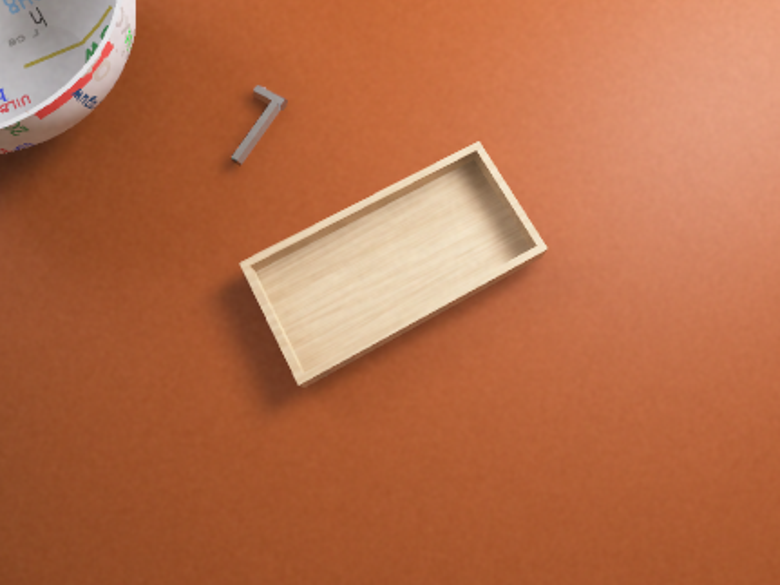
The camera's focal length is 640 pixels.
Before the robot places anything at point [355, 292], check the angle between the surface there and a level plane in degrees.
0
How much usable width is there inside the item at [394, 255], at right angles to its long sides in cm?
5.2
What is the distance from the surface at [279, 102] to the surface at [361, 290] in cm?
10.1
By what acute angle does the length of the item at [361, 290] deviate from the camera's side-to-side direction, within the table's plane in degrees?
28
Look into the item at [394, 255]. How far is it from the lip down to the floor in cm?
1.1
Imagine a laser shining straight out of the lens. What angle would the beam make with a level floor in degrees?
77
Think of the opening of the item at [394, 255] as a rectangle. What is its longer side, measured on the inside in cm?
11.4
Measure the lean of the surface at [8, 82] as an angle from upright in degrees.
90
